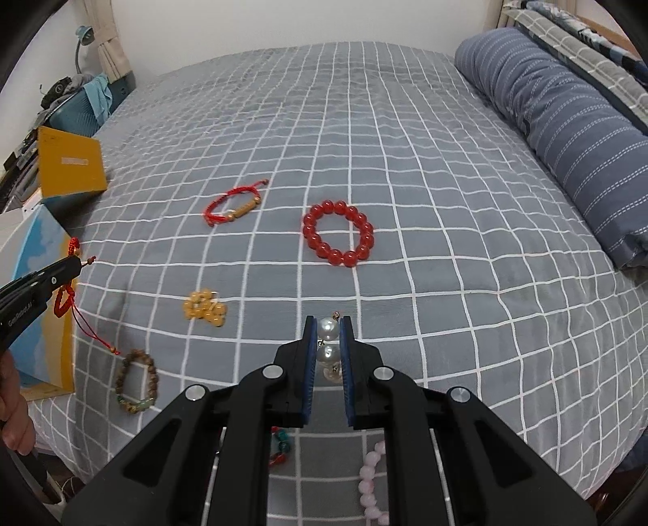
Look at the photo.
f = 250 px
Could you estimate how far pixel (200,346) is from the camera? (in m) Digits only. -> 0.18
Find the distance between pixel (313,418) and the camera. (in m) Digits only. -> 0.16
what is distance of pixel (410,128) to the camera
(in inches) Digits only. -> 15
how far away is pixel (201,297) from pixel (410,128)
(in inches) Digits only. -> 17
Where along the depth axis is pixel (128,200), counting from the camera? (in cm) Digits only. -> 30
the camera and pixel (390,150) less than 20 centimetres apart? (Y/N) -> N.
